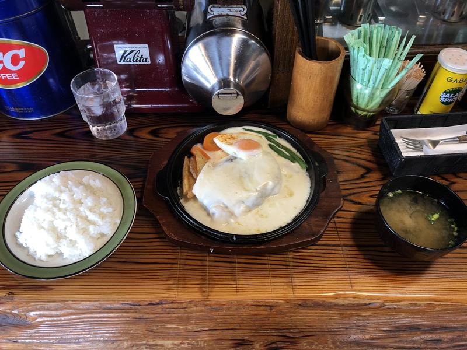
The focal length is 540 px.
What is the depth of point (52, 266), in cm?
74.4
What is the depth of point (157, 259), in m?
0.788
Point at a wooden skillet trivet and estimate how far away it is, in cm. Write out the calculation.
Position in the image: (215, 245)
Endpoints: (143, 203), (335, 210)
Span in pixels = sqrt((335 - 143)^2 + (210 - 203)^2) = 192 px
Real span ≈ 28.2 cm
Distance = focal length * real span / span in pixels = 540 * 28.2 / 192 = 79.3 cm
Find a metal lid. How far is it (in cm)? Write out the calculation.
Position in the image: (226, 70)
Endpoints: (181, 70), (270, 70)
Span in pixels = 270 - 181 = 89 px
Real span ≈ 14.3 cm
Distance = focal length * real span / span in pixels = 540 * 14.3 / 89 = 86.8 cm
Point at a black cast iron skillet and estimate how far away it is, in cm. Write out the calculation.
Position in the image: (175, 172)
Endpoints: (155, 182), (324, 182)
Span in pixels = 324 - 155 = 169 px
Real span ≈ 25.8 cm
Distance = focal length * real span / span in pixels = 540 * 25.8 / 169 = 82.4 cm
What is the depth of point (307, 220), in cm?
79.4
